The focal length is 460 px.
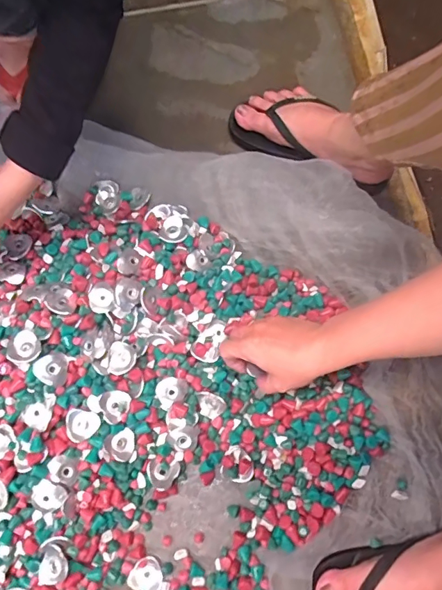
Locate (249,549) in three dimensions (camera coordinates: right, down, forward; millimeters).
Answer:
(31, 274, 493)

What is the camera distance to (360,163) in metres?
0.56

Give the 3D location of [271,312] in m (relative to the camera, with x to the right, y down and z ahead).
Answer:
(0.063, 0.021, 0.575)

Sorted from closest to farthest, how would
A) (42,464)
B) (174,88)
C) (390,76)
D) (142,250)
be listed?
1. (390,76)
2. (42,464)
3. (142,250)
4. (174,88)

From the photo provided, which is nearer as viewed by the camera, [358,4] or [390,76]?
[390,76]

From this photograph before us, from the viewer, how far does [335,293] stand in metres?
0.55

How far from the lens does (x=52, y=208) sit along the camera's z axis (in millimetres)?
607

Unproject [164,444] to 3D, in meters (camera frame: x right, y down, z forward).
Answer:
(-0.064, 0.169, 0.517)

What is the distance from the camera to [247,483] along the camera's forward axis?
511 millimetres

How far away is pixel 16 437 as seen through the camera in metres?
0.49

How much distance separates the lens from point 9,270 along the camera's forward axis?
56.1 centimetres

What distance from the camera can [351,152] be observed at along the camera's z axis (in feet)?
1.80

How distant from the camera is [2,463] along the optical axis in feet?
1.57

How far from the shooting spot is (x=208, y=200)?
579 mm

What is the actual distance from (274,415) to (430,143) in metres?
0.32

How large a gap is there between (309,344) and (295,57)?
1.536ft

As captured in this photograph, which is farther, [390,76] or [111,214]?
[111,214]

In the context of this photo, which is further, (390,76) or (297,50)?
(297,50)

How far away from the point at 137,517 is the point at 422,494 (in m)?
0.31

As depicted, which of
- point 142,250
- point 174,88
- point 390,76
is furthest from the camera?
point 174,88

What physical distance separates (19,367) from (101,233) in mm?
188

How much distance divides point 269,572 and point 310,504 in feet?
0.27

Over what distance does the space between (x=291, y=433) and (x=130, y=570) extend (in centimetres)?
22.8
